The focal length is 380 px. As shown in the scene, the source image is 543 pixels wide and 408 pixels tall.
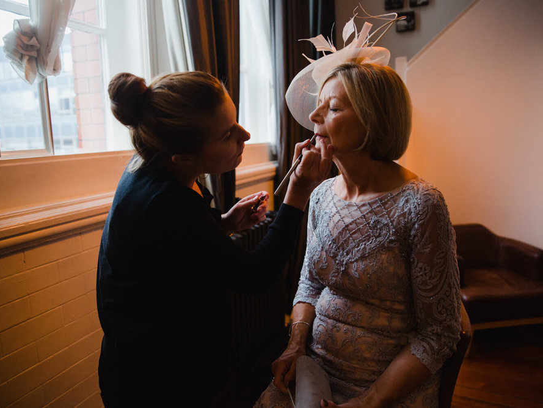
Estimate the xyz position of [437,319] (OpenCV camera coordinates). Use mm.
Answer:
(441, 308, 1008)

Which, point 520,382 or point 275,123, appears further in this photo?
point 275,123

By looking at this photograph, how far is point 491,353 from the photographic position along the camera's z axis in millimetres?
2504

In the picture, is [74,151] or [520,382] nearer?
[74,151]

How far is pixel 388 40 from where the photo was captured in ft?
11.1

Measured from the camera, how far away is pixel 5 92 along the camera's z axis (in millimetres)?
1288

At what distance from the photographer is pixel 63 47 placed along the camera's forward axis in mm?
1581

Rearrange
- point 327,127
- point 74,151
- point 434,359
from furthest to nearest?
1. point 74,151
2. point 327,127
3. point 434,359

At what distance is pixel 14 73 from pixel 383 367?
5.00 ft

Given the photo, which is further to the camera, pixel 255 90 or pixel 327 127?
pixel 255 90

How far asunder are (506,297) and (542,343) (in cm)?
53

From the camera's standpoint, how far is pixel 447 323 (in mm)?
1003

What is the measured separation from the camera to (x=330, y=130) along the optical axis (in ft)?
3.86

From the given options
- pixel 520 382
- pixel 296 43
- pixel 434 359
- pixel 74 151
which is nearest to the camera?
pixel 434 359

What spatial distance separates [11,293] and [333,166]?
97.3 inches

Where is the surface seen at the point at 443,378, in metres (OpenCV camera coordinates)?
(0.49, 0.50, 1.08)

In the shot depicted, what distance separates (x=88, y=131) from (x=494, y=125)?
108 inches

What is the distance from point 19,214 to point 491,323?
2.65 meters

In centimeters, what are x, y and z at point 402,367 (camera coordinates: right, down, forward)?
(35, 44, 102)

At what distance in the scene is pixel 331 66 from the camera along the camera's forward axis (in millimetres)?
1232

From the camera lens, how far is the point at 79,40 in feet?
5.38

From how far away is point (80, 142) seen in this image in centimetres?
165

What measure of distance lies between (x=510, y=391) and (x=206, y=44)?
2434 millimetres
